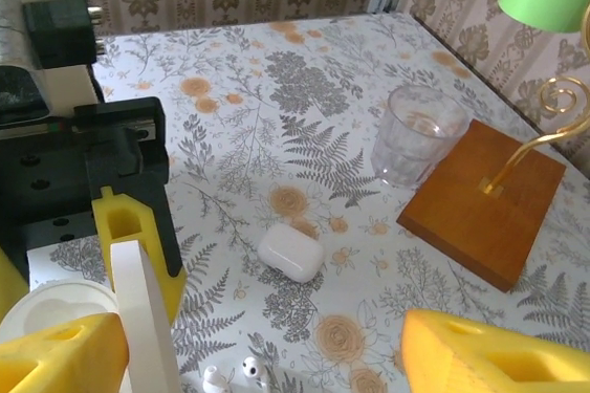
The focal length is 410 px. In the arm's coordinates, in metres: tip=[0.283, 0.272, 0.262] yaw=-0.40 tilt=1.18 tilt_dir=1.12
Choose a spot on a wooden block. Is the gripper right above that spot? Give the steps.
Wooden block: at (485, 198)
Where the gripper would land: below the image
Error right in the image: about 0.277 m
Error up in the image: about 0.241 m
Image right, in the arm's axes = (cos(yaw), sin(yaw)) = (cos(-0.40), sin(-0.40)) = (0.921, -0.389)
Image up, in the arm's axes = (-sin(yaw), cos(yaw)) = (0.389, 0.921)
Move = error right * image right + error up * image up = 0.277 * (0.921, -0.389) + 0.241 * (0.389, 0.921) = (0.349, 0.114) m
New position = tip + move = (0.283, 0.272) + (0.349, 0.114) = (0.632, 0.386) m
Distance to move = sqrt(0.349^2 + 0.114^2) = 0.367 m
Lined up (within 0.02 m)? 0.367 >= 0.02, so no
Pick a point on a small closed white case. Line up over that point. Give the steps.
Small closed white case: at (290, 250)
Where the gripper would land: below the image
Error right in the image: about 0.057 m
Error up in the image: about 0.164 m
Image right, in the arm's axes = (cos(yaw), sin(yaw)) = (cos(-0.40), sin(-0.40)) = (0.921, -0.389)
Image up, in the arm's axes = (-sin(yaw), cos(yaw)) = (0.389, 0.921)
Move = error right * image right + error up * image up = 0.057 * (0.921, -0.389) + 0.164 * (0.389, 0.921) = (0.116, 0.129) m
New position = tip + move = (0.283, 0.272) + (0.116, 0.129) = (0.399, 0.401) m
Distance to move = sqrt(0.116^2 + 0.129^2) = 0.173 m
Lined up already (within 0.02 m)? 0.173 >= 0.02, so no
